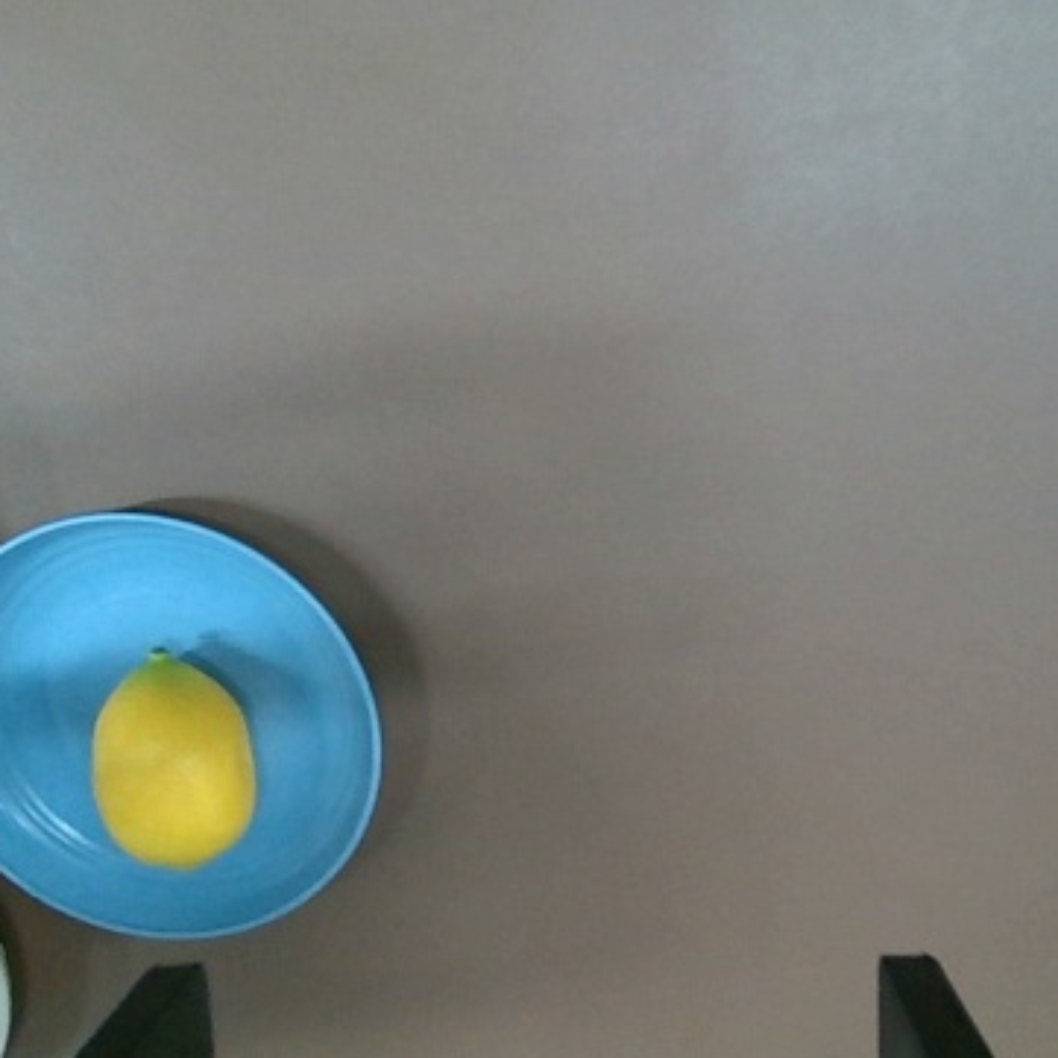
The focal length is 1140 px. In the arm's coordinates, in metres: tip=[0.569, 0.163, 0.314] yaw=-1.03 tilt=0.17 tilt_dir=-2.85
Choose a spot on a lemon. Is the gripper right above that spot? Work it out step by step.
Lemon: pixel (177, 775)
Going straight down, the gripper lands at: (619, 490)
Gap right in the image ≈ -0.174 m
Gap up in the image ≈ -0.099 m
Image right, in the arm's axes = (cos(yaw), sin(yaw)) = (cos(-1.03), sin(-1.03)) = (0.515, -0.857)
Image up, in the arm's axes = (-sin(yaw), cos(yaw)) = (0.857, 0.515)
Move = gap right · image right + gap up · image up = -0.174 · (0.515, -0.857) + (-0.099) · (0.857, 0.515) = (-0.174, 0.098) m
New position = tip + move = (0.569, 0.163) + (-0.174, 0.098) = (0.395, 0.261) m
Distance to move = √((-0.174)² + 0.098²) = 0.200 m
Lined up (within 0.02 m)? 0.200 ≥ 0.02, so no
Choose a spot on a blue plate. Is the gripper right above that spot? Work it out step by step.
Blue plate: pixel (71, 602)
Going straight down, the gripper lands at: (619, 490)
Gap right in the image ≈ -0.233 m
Gap up in the image ≈ -0.043 m
Image right, in the arm's axes = (cos(yaw), sin(yaw)) = (cos(-1.03), sin(-1.03)) = (0.515, -0.857)
Image up, in the arm's axes = (-sin(yaw), cos(yaw)) = (0.857, 0.515)
Move = gap right · image right + gap up · image up = -0.233 · (0.515, -0.857) + (-0.043) · (0.857, 0.515) = (-0.157, 0.178) m
New position = tip + move = (0.569, 0.163) + (-0.157, 0.178) = (0.412, 0.341) m
Distance to move = √((-0.157)² + 0.178²) = 0.237 m
Lined up (within 0.02 m)? 0.237 ≥ 0.02, so no
